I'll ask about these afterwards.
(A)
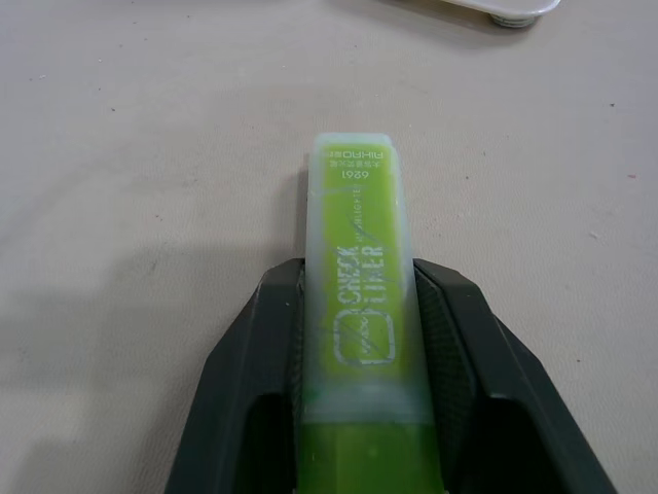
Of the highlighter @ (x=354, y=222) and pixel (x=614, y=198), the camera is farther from pixel (x=614, y=198).
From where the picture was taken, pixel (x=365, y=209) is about 103 millimeters away.
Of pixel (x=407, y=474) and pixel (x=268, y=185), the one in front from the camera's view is pixel (x=407, y=474).
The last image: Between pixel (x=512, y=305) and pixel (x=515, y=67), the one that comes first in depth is pixel (x=512, y=305).
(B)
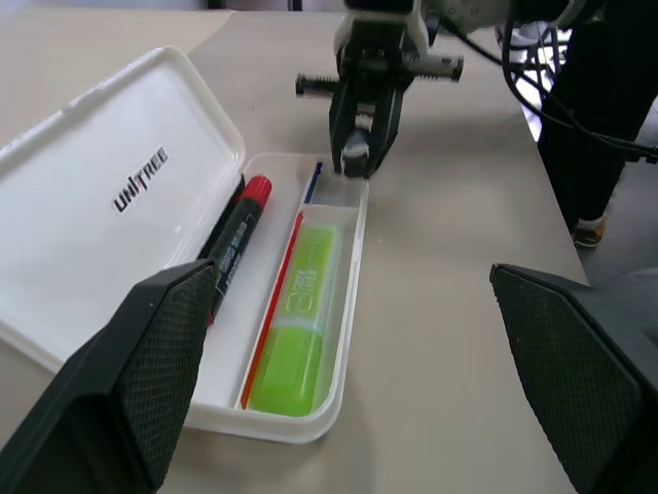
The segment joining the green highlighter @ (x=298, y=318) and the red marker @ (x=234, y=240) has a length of 63 millimeters.
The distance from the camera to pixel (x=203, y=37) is 578 millimeters.
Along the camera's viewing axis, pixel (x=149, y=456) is 65 millimeters out.
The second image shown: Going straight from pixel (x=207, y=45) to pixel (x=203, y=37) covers 41 millimeters.
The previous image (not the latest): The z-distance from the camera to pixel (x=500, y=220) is 116 millimeters.
